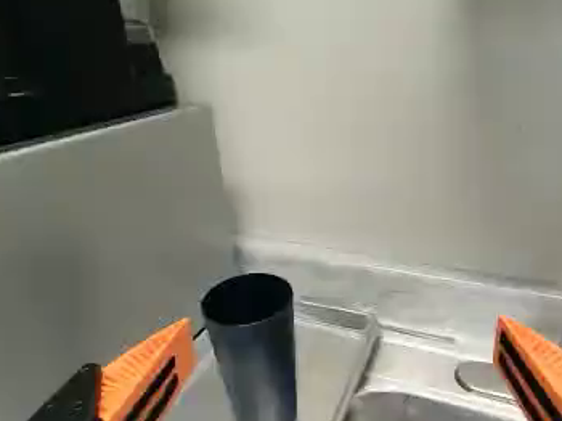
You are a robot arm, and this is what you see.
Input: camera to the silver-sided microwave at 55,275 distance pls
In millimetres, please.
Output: About 344 millimetres.
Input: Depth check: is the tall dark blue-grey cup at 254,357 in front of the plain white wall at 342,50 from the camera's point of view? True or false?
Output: True.
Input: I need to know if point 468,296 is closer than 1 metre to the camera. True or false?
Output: True.
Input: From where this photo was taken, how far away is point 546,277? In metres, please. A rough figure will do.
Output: About 0.46 metres.
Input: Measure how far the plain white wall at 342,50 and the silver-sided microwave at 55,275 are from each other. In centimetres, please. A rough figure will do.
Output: About 39 centimetres.
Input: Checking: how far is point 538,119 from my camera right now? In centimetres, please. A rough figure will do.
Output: About 40 centimetres.
